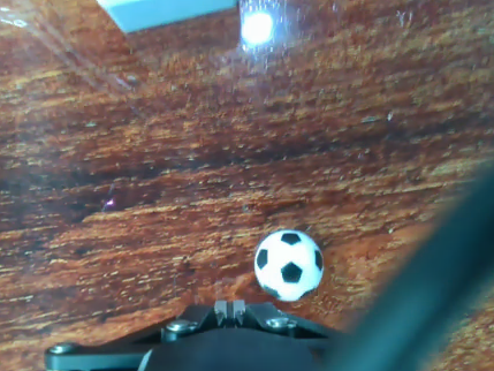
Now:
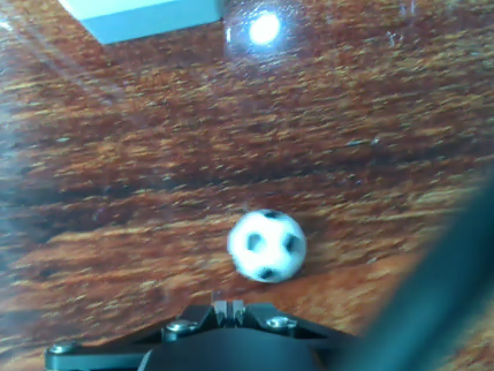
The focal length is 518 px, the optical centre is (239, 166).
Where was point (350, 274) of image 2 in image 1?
[370, 244]
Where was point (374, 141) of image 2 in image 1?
[388, 117]
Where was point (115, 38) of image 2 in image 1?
[137, 26]
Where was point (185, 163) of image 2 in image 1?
[208, 144]
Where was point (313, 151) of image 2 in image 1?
[330, 129]
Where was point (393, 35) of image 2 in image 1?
[402, 14]
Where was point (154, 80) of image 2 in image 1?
[175, 65]
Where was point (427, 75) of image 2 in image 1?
[437, 52]
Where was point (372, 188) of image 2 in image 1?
[387, 162]
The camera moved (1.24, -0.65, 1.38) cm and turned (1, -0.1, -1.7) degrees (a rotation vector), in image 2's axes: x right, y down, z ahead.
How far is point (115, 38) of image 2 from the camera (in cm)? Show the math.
In image 1: (137, 26)
Lens distortion: small
With the camera's turn undone = (137, 26) rotated by (-1, 0.1, 1.7) degrees = (142, 33)
Shift in x = 142 - 115 = 27 px
Pixels from centre = 142 - 239 = -97 px
Depth = (focal length * move right - pixels from centre * move ahead) / shift = (518 * 1.24 - (-97) * 1.38) / 27 = (642.32 - (-133.86)) / 27 = 776.18 / 27 = 28.7 cm
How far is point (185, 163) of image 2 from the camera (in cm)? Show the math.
In image 1: (208, 144)
Lens distortion: small
With the camera's turn undone = (208, 144) rotated by (-1, 0.1, 1.7) degrees = (209, 152)
Shift in x = 209 - 185 = 24 px
Pixels from centre = 209 - 239 = -30 px
Depth = (focal length * move right - pixels from centre * move ahead) / shift = (518 * 1.24 - (-30) * 1.38) / 24 = (642.32 - (-41.4)) / 24 = 683.72 / 24 = 28.5 cm
